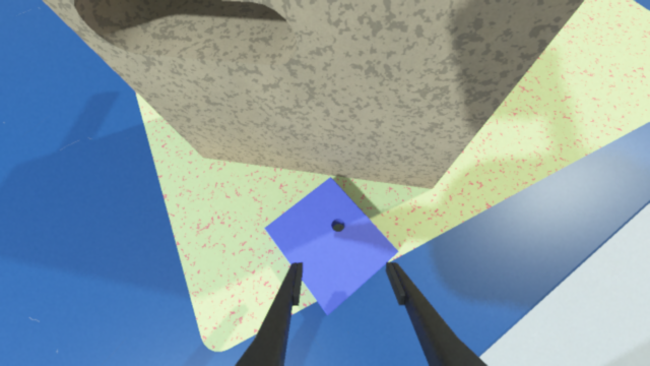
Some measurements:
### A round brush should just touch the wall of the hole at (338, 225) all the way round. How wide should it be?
Around 0.8 cm.

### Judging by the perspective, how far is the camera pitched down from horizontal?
Around 67°.

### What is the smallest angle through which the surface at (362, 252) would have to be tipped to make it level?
Around 0°.

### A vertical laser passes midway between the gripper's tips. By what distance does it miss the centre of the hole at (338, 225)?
Around 2.6 cm.

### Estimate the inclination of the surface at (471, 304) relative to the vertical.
Around 90°.

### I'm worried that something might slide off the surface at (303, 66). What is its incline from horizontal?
Around 90°.

